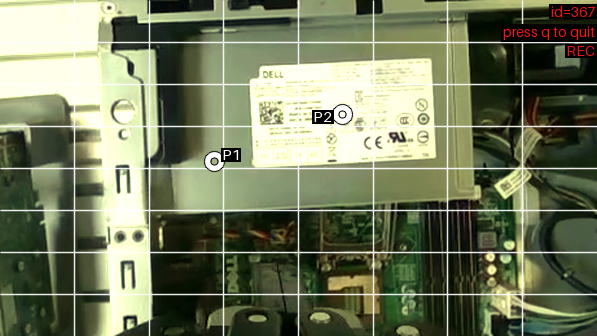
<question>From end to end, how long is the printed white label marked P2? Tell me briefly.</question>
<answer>I'd say 7.7 centimetres.</answer>
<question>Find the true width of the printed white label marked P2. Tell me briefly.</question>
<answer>Best guess: 4.2 centimetres.</answer>
